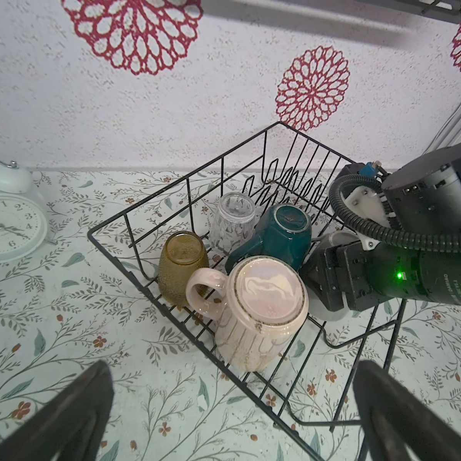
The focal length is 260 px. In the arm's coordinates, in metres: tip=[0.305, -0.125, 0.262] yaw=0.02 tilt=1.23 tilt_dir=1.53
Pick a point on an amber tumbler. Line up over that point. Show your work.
Amber tumbler: pixel (183, 253)
Going straight down, the gripper lands at: (200, 448)
Error right in the picture ≈ -0.045 m
Error up in the picture ≈ 0.161 m
Picture right, in the arm's axes = (cos(yaw), sin(yaw)) = (cos(0.02), sin(0.02)) = (1.000, 0.020)
Picture up, in the arm's axes = (-sin(yaw), cos(yaw)) = (-0.020, 1.000)
Move = error right * picture right + error up * picture up = -0.045 * (1.000, 0.020) + 0.161 * (-0.020, 1.000) = (-0.048, 0.160) m
Goal = tip + move = (0.305, -0.125) + (-0.048, 0.160) = (0.257, 0.035) m
Length of the move = sqrt((-0.048)^2 + 0.160^2) = 0.167 m
Lined up to begin with (within 0.02 m)? 0.167 >= 0.02, so no
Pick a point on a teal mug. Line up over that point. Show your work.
Teal mug: pixel (282, 234)
Going straight down, the gripper lands at: (200, 448)
Error right in the picture ≈ 0.072 m
Error up in the picture ≈ 0.183 m
Picture right, in the arm's axes = (cos(yaw), sin(yaw)) = (cos(0.02), sin(0.02)) = (1.000, 0.020)
Picture up, in the arm's axes = (-sin(yaw), cos(yaw)) = (-0.020, 1.000)
Move = error right * picture right + error up * picture up = 0.072 * (1.000, 0.020) + 0.183 * (-0.020, 1.000) = (0.068, 0.184) m
Goal = tip + move = (0.305, -0.125) + (0.068, 0.184) = (0.373, 0.059) m
Length of the move = sqrt(0.068^2 + 0.184^2) = 0.196 m
Lined up to begin with (within 0.02 m)? 0.196 >= 0.02, so no
